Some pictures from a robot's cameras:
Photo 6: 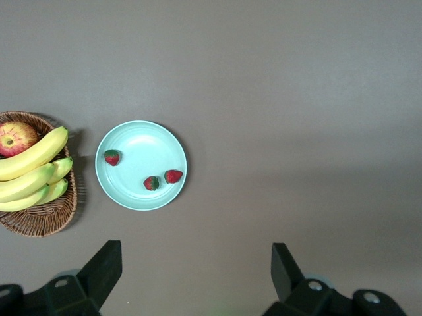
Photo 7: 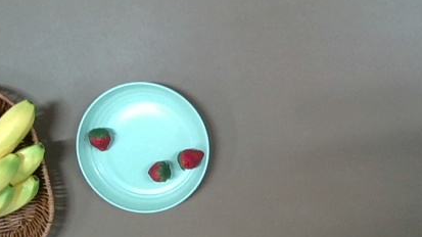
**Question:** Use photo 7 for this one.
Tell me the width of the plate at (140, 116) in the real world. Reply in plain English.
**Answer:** Approximately 20.0cm.

